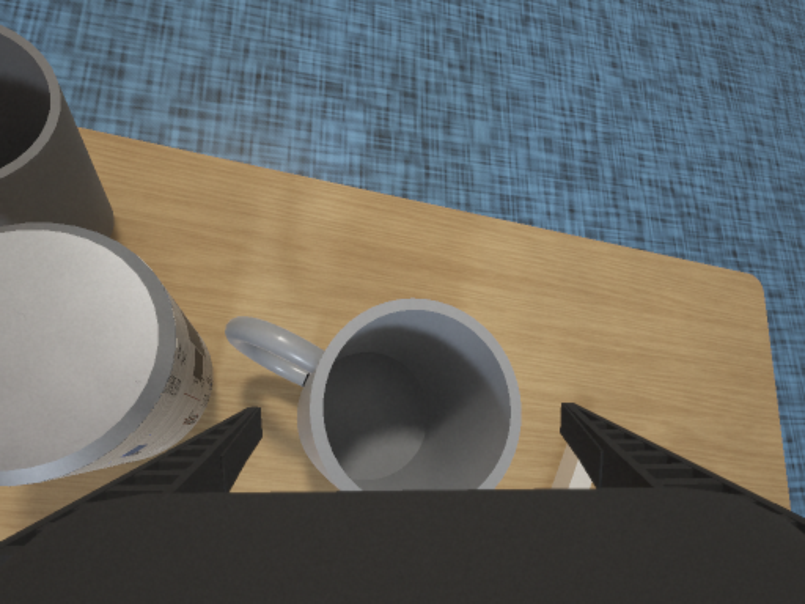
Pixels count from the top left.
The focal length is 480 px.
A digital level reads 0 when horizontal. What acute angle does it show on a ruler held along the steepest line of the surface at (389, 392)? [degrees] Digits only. 0
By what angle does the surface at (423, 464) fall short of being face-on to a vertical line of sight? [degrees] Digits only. 89
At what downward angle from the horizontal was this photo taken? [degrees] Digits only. 69
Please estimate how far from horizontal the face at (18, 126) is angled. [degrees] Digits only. 84
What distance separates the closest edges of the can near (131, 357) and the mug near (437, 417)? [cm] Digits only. 1.1
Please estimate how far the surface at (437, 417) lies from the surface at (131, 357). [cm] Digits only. 15.3
